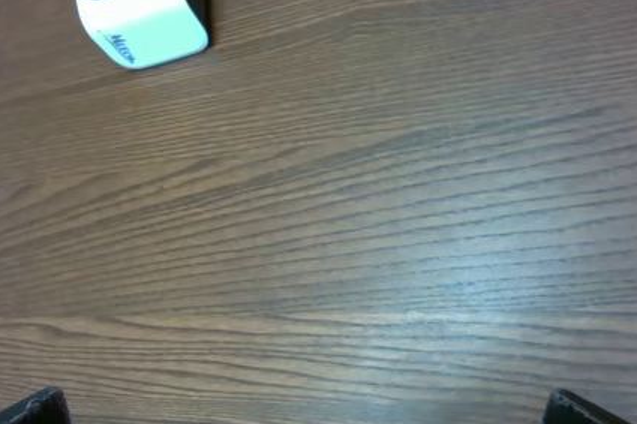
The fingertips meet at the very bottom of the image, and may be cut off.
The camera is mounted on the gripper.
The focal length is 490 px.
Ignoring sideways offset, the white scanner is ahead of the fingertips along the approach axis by 32 cm.
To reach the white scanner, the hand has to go left.
